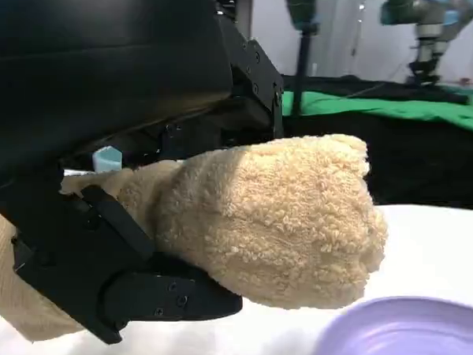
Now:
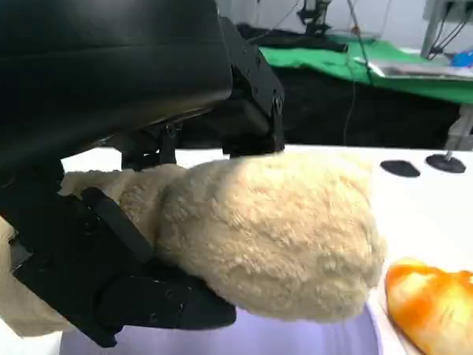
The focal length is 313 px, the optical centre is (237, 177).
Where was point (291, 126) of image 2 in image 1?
[415, 183]
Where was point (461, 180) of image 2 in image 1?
out of view
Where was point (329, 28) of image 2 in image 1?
[438, 78]
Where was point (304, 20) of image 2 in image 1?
[415, 72]
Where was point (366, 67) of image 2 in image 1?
out of view
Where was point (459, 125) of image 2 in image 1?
out of view
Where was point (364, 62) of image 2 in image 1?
out of view
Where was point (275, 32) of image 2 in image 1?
[387, 85]
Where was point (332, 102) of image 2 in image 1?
[468, 159]
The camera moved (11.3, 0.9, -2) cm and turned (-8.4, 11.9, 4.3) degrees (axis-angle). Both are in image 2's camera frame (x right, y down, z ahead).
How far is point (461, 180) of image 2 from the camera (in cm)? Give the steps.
Match in image 1: out of view, so can't triangulate
Depth ≈ 43.3 cm
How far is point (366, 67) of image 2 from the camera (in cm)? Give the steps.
Match in image 1: out of view, so can't triangulate
Depth ≈ 74.8 cm
